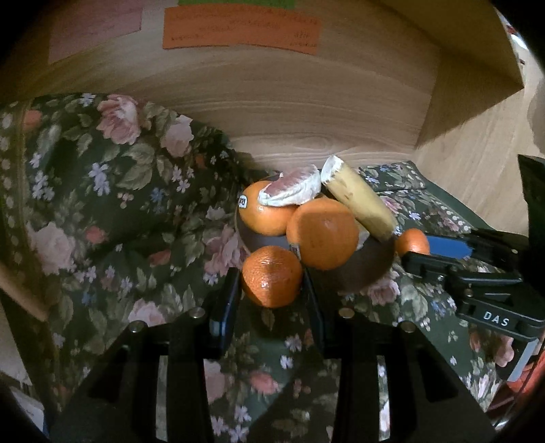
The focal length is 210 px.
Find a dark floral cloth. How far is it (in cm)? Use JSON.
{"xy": [102, 204], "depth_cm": 13.8}
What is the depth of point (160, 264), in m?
0.183
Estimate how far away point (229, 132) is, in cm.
27.2
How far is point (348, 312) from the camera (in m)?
0.074
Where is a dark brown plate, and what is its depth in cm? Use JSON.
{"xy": [371, 264], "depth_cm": 20.6}
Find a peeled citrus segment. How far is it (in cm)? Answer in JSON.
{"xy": [292, 189], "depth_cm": 18.3}
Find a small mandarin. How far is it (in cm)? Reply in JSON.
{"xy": [271, 280], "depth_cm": 10.7}
